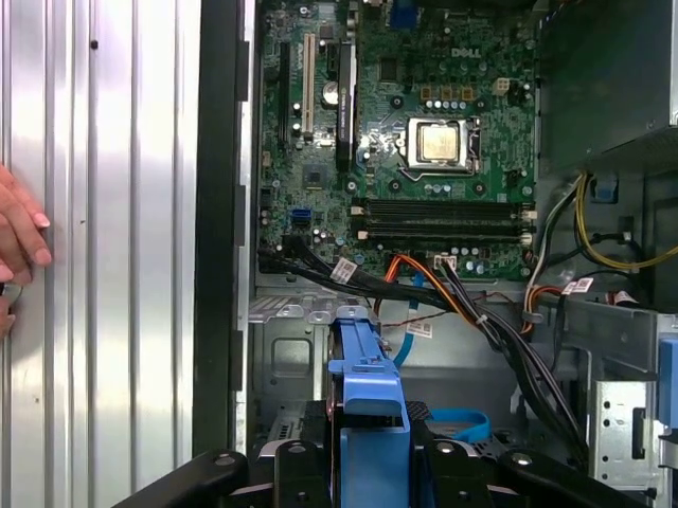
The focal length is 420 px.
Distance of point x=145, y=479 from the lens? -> 0.393 m
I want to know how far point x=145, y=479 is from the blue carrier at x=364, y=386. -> 0.368 m
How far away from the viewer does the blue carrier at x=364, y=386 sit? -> 0.127 m
